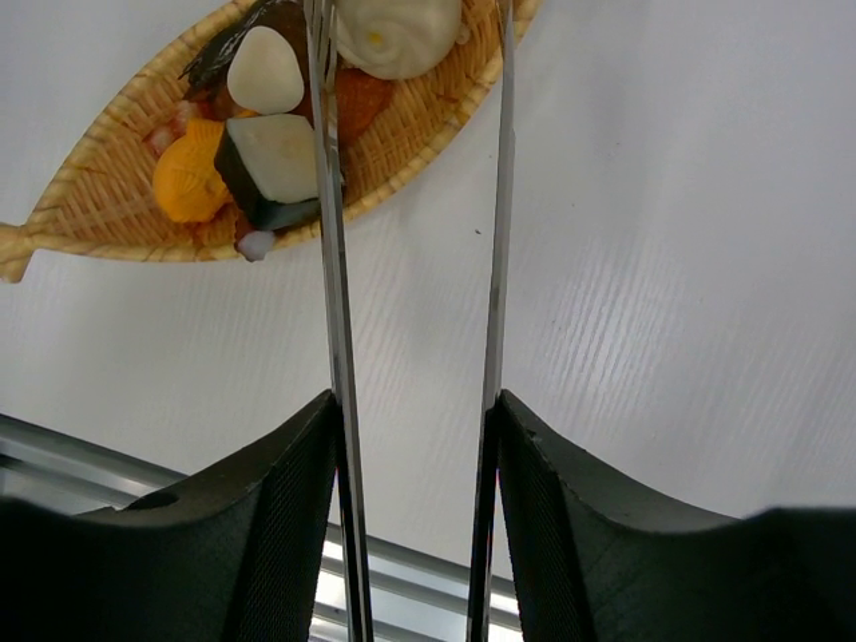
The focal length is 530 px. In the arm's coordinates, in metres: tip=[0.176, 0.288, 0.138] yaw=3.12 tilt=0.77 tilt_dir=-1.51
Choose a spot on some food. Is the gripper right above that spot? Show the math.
Food: at (393, 39)
Spot straight below the gripper: (438, 339)
Gap right in the picture ≈ -0.016 m
Gap up in the picture ≈ 0.127 m
Picture right, in the arm's axes = (cos(yaw), sin(yaw)) = (cos(3.12), sin(3.12)) = (-1.000, 0.022)
Picture up, in the arm's axes = (-sin(yaw), cos(yaw)) = (-0.022, -1.000)
Move = gap right × picture right + gap up × picture up = -0.016 × (-1.000, 0.022) + 0.127 × (-0.022, -1.000) = (0.013, -0.127) m
New position = tip + move = (0.176, 0.288) + (0.013, -0.127) = (0.189, 0.161) m
Distance to move = √(0.013² + (-0.127)²) = 0.128 m
Lined up (within 0.02 m)? 0.128 ≥ 0.02, so no
